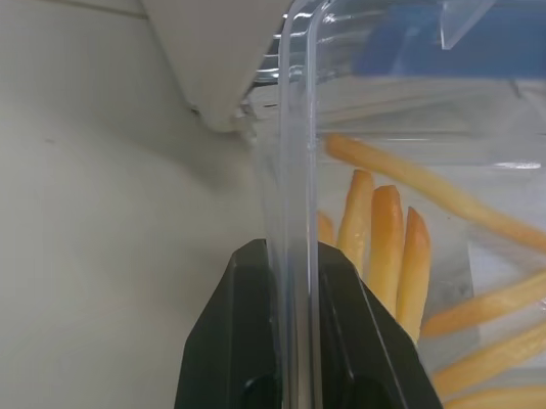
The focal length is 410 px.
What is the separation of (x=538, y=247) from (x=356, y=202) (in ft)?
0.223

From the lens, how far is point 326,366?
0.064 metres

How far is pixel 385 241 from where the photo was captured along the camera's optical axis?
0.122 meters

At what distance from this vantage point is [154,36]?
0.215m

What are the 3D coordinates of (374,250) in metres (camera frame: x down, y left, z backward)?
(0.014, -0.030, -0.121)

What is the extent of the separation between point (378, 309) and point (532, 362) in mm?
88

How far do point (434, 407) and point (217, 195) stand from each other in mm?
144

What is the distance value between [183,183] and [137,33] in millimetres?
90

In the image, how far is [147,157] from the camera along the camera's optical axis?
0.612ft

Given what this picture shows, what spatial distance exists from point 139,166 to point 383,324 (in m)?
0.147

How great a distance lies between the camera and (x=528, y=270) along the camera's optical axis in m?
0.136

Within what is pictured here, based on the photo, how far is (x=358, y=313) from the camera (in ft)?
0.222

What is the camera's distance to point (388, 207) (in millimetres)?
126

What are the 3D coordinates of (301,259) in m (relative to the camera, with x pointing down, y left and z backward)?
(0.011, -0.005, -0.077)

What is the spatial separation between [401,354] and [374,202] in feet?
0.227

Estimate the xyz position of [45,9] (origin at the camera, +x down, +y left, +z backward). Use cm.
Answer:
(-10.0, 11.6, -20.2)

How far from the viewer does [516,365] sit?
123 mm

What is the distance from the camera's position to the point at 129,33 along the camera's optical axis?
0.691ft
